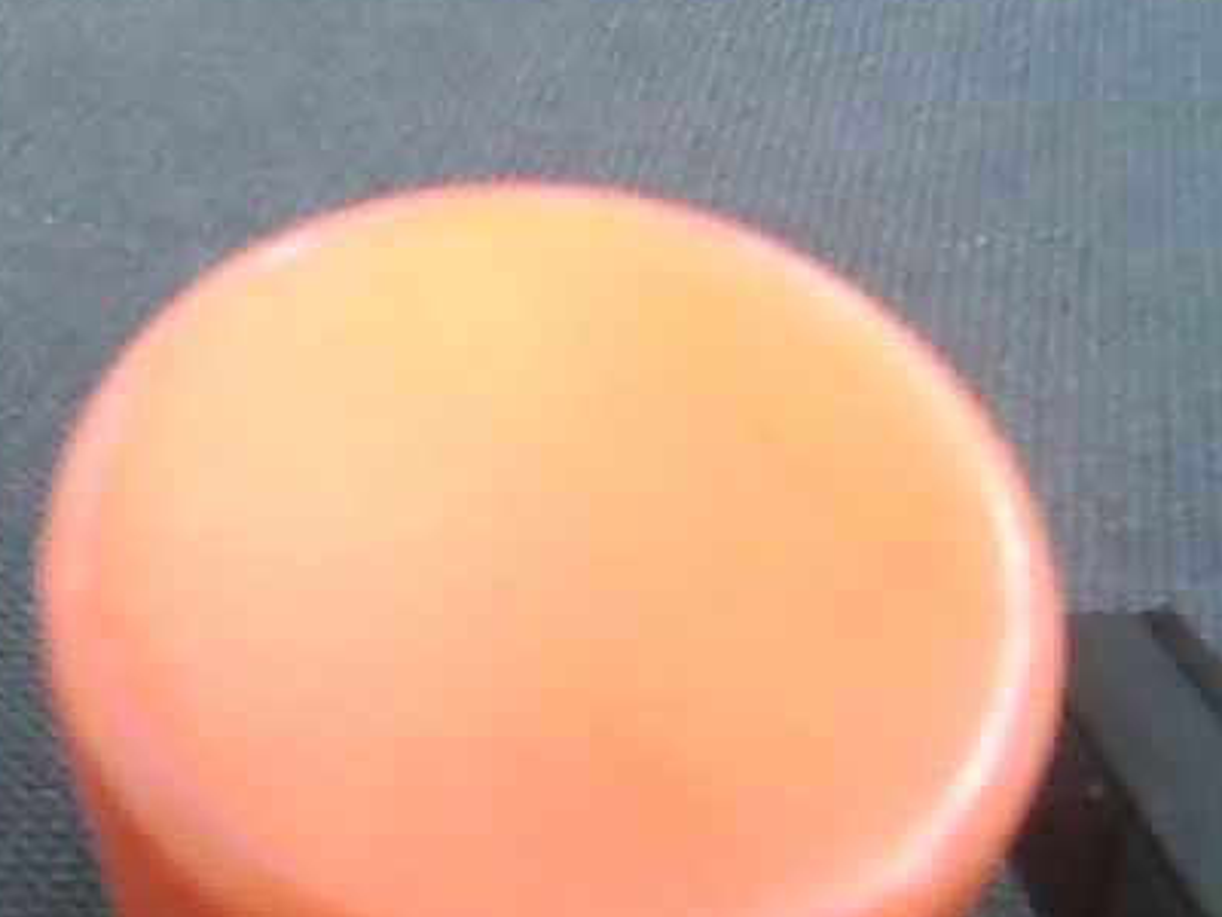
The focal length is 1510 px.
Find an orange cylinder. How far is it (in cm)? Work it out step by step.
Position in the image: (557, 618)
Edge pixels: (44, 631), (1058, 631)
Span in the image = 1058 - 44 = 1014 px
True span: about 4.7 cm
Distance from the camera = focal length * true span / span in the image = 1510 * 4.7 / 1014 = 7.0 cm
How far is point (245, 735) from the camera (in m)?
0.066
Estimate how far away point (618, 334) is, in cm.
8.4
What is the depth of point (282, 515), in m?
0.075
